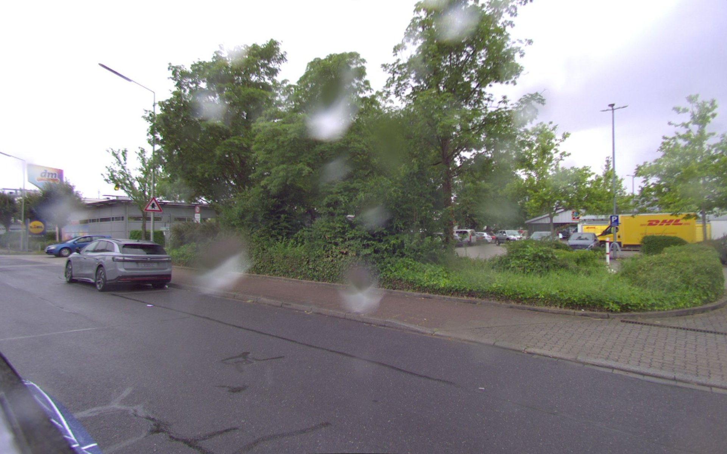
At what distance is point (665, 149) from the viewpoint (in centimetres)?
2134

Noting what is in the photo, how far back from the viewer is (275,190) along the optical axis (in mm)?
13320

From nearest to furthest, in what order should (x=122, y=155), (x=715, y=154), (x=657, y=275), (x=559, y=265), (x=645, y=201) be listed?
(x=657, y=275) < (x=559, y=265) < (x=715, y=154) < (x=645, y=201) < (x=122, y=155)

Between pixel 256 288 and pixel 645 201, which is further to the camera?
pixel 645 201

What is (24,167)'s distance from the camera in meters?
35.3

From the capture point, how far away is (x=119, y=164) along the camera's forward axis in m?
34.2

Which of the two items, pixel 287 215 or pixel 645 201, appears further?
pixel 645 201

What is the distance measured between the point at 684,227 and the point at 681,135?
1082 cm

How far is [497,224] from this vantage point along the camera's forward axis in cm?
6162

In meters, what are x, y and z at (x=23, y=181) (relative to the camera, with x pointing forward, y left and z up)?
(35.31, 31.23, 4.06)

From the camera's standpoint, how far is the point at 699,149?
20594 mm

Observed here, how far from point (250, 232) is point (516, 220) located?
58644 mm

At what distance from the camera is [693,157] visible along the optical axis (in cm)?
2034

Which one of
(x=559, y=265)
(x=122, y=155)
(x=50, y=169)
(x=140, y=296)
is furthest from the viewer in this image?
(x=50, y=169)

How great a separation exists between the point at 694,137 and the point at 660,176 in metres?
4.79

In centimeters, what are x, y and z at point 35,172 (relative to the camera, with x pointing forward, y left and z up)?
(3803, 3247, 520)

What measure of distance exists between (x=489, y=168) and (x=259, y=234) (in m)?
8.35

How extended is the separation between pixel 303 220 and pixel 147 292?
5.36 m

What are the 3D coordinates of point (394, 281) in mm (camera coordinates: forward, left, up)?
(9614, -926, -1371)

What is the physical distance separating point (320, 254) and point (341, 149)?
144 inches

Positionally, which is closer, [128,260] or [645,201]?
[128,260]

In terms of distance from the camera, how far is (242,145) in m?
15.5

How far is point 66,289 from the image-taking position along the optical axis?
1132 centimetres
